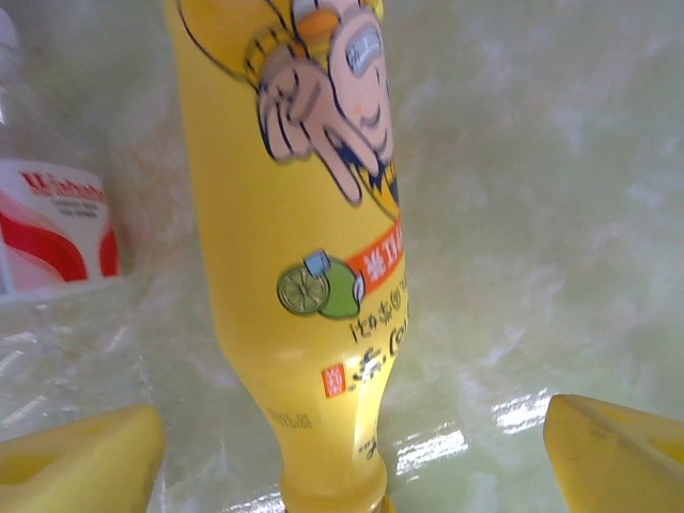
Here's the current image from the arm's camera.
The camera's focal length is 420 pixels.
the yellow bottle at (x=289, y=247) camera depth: 11.2 centimetres
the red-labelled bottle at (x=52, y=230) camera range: 15.0 centimetres
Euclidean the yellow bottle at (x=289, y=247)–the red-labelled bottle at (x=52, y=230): 9.9 centimetres
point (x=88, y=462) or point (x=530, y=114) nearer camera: point (x=88, y=462)
